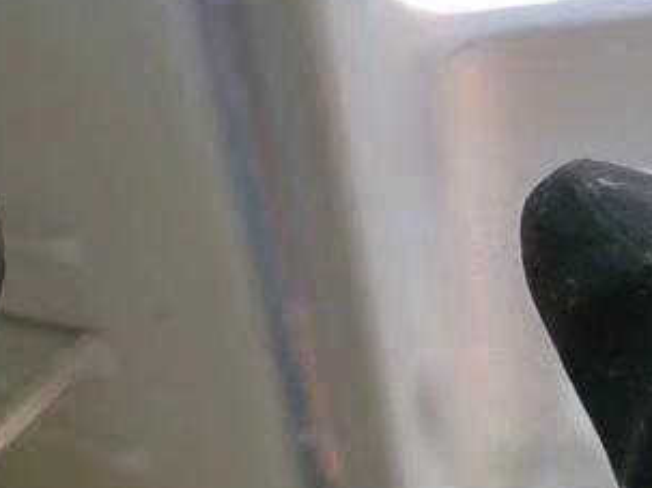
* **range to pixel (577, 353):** 0.096 metres
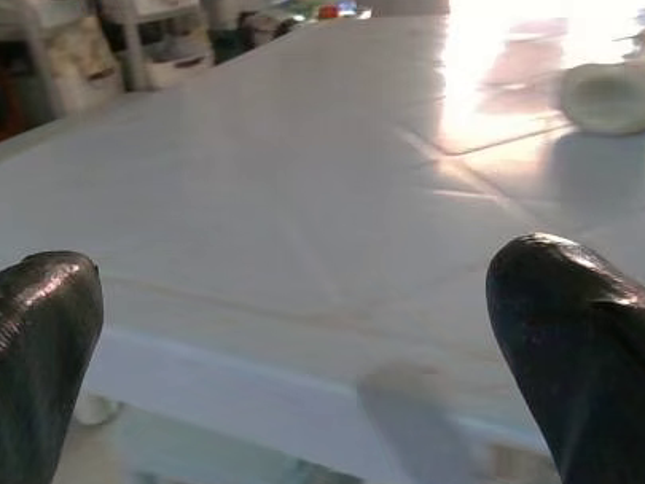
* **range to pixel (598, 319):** 0.077 metres
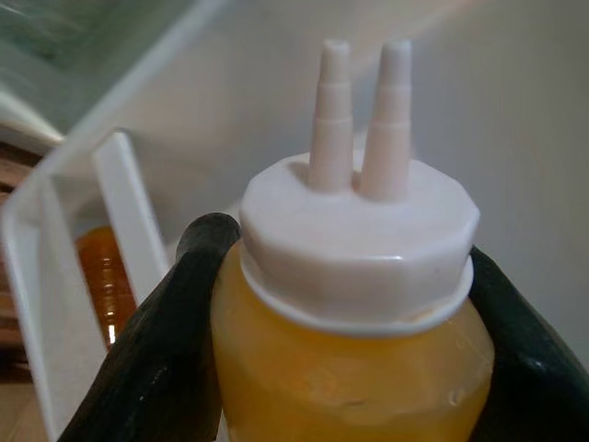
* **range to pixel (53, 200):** 0.185 metres
